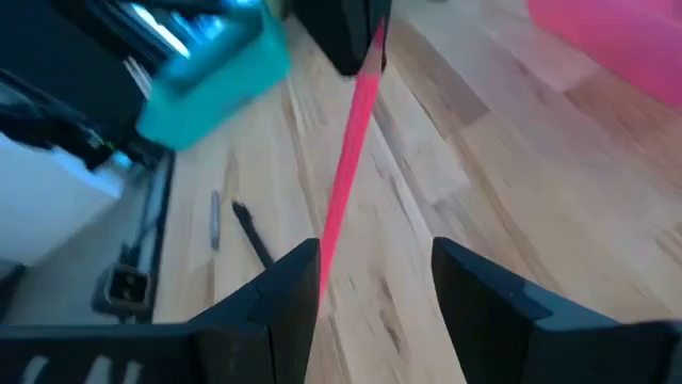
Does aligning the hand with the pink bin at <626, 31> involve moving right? Yep.
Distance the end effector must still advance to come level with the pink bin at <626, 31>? 12.7 cm.
